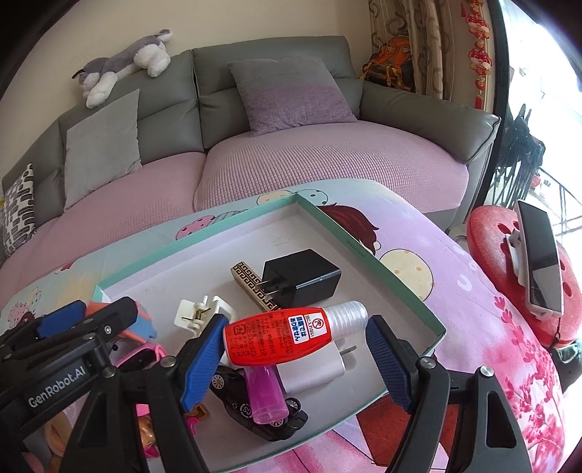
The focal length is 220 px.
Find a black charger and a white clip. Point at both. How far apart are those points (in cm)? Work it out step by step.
Black charger: pixel (295, 279), depth ≈ 15.8 cm
White clip: pixel (192, 316), depth ≈ 14.6 cm
Offset in the image plane ≈ 7.9 cm
Depth offset = 15.8 − 14.6 = 1.2 cm
Straight-line distance = √(offset in the image plane² + depth offset²) = √(7.9² + 1.2²) = 8.0 cm
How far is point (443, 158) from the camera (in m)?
0.514
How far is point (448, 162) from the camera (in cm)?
51.3
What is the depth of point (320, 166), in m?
0.441
